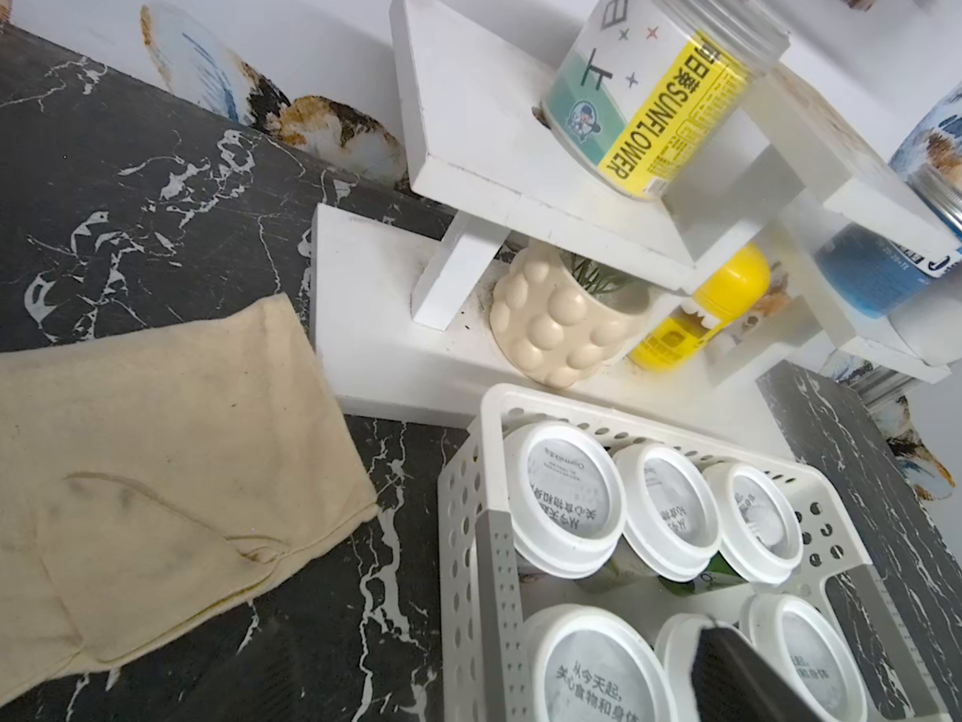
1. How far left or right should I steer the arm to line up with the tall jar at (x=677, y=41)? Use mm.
right by 74
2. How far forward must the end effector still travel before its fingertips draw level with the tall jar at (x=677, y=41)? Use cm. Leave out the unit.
19.3
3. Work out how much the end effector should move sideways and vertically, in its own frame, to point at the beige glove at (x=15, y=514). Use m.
left by 0.176 and down by 0.045
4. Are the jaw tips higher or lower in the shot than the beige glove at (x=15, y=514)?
lower
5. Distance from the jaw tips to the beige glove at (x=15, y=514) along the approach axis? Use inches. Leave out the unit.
3.3
